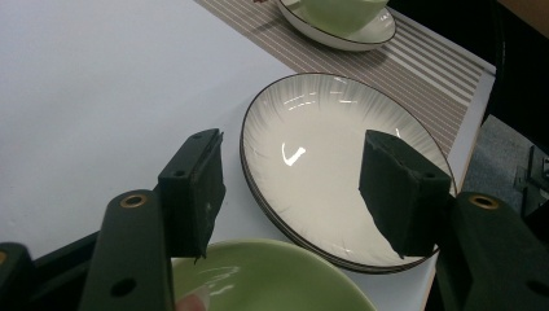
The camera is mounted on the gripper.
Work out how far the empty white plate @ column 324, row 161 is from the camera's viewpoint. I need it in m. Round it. About 0.25 m.
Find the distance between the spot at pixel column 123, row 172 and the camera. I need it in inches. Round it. Its depth is about 8 in.
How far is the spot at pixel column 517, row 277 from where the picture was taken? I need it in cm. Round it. That's 5 cm.
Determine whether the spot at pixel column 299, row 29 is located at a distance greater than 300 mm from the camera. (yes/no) Yes
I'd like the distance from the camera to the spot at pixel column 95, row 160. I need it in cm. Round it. Somewhere near 21 cm.
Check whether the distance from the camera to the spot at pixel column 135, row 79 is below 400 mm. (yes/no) Yes
